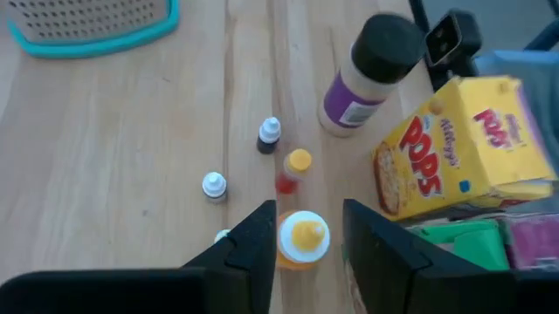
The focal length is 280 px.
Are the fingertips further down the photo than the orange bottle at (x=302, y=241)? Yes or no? no
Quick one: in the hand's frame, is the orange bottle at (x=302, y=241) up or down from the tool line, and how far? down 31 mm
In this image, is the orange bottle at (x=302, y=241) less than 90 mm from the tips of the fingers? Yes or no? yes
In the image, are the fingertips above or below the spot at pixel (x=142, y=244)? above
